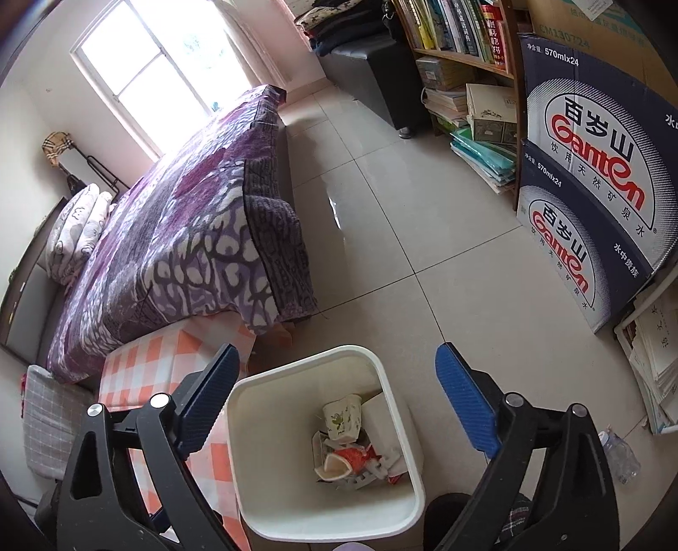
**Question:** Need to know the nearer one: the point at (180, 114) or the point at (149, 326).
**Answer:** the point at (149, 326)

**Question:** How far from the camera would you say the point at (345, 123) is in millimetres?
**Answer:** 1226 millimetres

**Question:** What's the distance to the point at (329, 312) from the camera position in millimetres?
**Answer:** 652 millimetres

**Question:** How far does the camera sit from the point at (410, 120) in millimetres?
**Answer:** 835 millimetres

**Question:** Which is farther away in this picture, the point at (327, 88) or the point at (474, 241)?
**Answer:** the point at (327, 88)

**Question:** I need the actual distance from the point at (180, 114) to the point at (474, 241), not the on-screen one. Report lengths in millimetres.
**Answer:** 2624 millimetres

